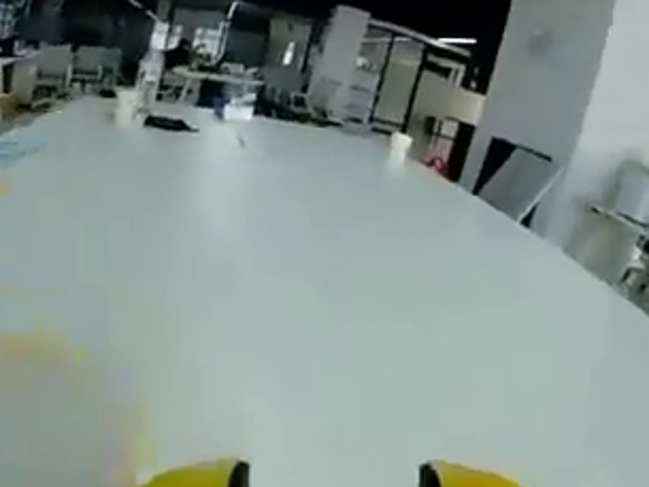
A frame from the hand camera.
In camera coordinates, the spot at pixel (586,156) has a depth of 2.382 meters.
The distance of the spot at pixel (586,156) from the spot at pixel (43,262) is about 2.798 meters.
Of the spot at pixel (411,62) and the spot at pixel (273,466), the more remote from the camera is the spot at pixel (411,62).
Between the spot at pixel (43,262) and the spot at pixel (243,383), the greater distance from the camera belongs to the spot at pixel (43,262).
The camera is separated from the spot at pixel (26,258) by 0.369 meters.
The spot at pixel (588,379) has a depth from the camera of 0.401 meters.
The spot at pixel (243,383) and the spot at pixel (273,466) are 0.075 meters apart.
